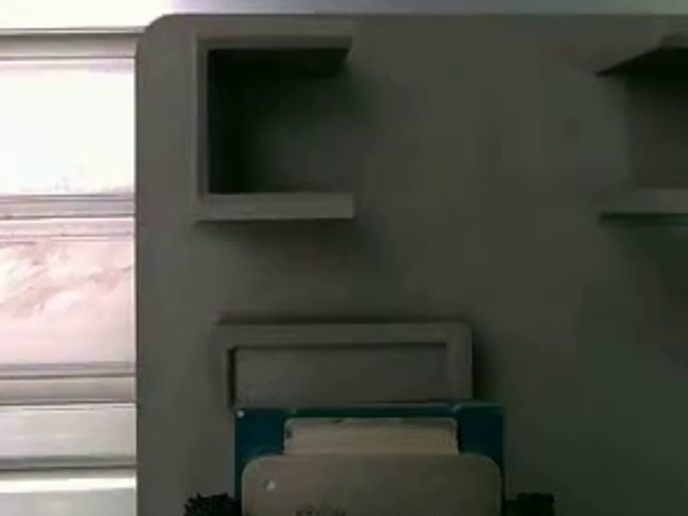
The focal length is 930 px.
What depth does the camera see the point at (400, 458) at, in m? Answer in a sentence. The depth of the point at (400, 458) is 0.16 metres.
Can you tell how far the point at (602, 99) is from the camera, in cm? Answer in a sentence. The point at (602, 99) sits 22 centimetres from the camera.
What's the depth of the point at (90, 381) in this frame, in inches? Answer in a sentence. The camera is separated from the point at (90, 381) by 9 inches.
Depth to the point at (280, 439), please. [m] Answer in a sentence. The distance from the camera to the point at (280, 439) is 0.16 metres.
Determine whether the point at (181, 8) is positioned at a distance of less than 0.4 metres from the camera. yes
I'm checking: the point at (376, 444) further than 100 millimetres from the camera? yes
